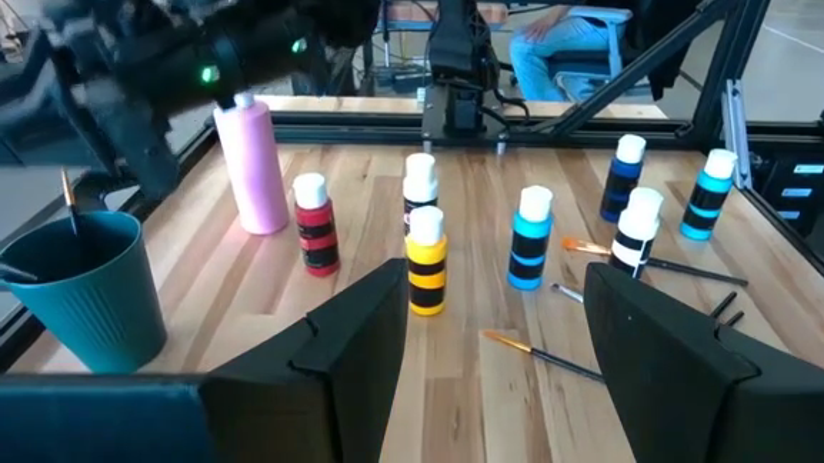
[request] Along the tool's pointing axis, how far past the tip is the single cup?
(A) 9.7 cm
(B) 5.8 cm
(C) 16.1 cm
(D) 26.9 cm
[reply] C
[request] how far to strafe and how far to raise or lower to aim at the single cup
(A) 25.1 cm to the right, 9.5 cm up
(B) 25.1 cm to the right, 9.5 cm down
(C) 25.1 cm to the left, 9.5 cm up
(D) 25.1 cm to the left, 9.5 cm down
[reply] D
